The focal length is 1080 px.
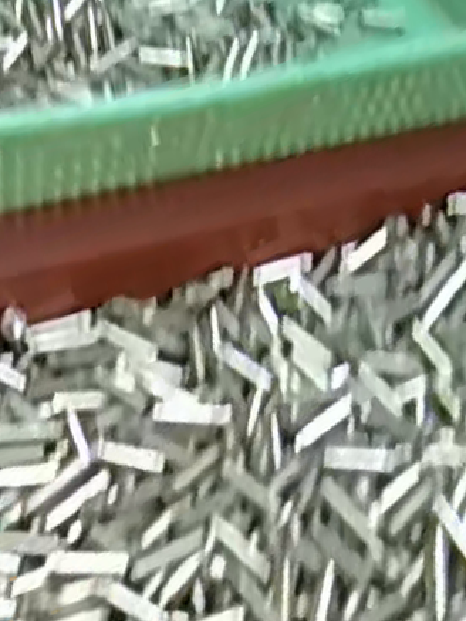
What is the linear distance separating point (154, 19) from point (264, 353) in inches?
7.30

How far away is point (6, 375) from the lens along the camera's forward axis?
0.328m

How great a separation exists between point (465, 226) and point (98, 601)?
0.571ft

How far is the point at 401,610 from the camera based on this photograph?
0.283m

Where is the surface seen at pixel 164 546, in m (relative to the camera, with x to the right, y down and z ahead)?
(-0.018, 0.061, 0.290)

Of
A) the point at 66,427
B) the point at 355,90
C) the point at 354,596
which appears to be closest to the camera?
the point at 354,596

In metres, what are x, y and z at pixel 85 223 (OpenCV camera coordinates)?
(-0.045, -0.027, 0.330)

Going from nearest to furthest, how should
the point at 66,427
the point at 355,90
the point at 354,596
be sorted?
the point at 354,596
the point at 66,427
the point at 355,90

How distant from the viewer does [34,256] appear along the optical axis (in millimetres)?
320

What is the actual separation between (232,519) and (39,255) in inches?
3.73

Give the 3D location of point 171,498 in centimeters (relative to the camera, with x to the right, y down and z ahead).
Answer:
(-1.7, 5.1, 30.1)

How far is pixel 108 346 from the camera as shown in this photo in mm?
337

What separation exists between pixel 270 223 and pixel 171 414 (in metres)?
0.075

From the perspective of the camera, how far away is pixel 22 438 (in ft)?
1.018

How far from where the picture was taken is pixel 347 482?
30.5 cm

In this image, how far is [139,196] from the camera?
0.342 m

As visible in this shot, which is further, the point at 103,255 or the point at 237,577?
the point at 103,255

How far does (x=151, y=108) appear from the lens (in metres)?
0.305

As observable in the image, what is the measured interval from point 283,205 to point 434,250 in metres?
0.055

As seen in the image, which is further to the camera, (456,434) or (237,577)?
(456,434)

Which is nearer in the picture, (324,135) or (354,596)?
(354,596)

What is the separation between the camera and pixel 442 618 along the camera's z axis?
282 millimetres

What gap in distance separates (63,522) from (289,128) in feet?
0.475
